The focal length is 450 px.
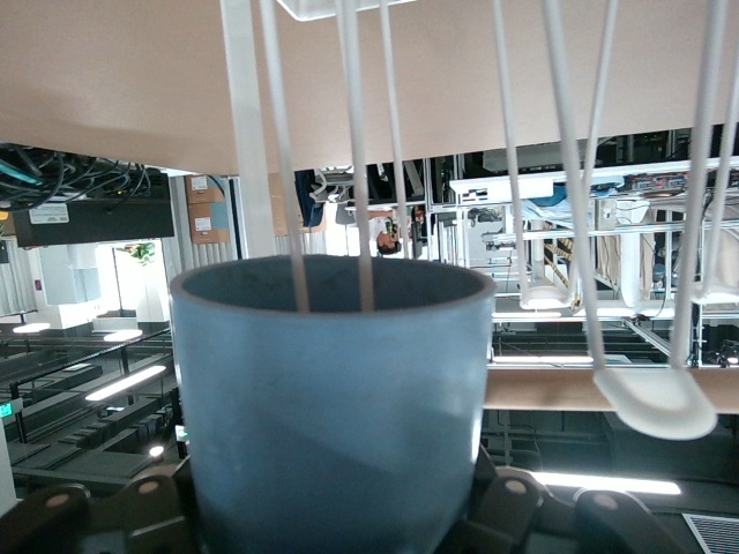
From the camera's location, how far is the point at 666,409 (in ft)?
0.40

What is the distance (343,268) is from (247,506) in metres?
0.07

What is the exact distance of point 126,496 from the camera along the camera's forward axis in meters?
0.10

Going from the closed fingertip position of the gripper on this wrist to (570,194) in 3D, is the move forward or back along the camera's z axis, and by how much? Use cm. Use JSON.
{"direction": "forward", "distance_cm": 2.9}

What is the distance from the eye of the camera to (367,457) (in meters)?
0.08

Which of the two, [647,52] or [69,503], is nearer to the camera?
[69,503]

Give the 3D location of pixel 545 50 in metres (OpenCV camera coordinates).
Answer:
(0.124, -0.166, 0.318)

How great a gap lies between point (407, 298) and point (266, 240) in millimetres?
60

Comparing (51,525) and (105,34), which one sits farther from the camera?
(105,34)

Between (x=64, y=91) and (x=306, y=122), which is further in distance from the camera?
(x=306, y=122)

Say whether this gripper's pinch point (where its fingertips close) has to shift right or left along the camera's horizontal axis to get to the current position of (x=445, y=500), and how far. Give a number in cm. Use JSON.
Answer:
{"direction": "right", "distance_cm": 2.6}

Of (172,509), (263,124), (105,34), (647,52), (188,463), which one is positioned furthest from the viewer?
(263,124)

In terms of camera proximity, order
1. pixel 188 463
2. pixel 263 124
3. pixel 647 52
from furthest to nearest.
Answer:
1. pixel 263 124
2. pixel 647 52
3. pixel 188 463

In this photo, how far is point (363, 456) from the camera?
8.4cm

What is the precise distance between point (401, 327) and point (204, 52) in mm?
275

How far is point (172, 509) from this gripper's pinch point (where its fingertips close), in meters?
0.08

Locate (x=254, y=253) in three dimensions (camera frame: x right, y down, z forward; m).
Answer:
(-0.043, -0.010, 0.164)

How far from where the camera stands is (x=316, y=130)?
0.54 meters

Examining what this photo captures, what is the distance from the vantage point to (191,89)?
34.9 centimetres

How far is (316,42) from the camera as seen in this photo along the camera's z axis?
0.28 m

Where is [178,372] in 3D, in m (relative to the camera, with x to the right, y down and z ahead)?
(-0.042, 0.020, 0.097)

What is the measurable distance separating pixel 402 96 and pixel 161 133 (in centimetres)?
26.9

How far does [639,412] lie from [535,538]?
5.7cm

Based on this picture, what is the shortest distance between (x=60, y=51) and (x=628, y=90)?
484mm

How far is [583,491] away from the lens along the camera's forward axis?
0.11m

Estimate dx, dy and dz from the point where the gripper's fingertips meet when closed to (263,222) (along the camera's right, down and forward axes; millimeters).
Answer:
(-30, -84, 1)

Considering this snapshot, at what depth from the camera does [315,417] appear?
8.1cm
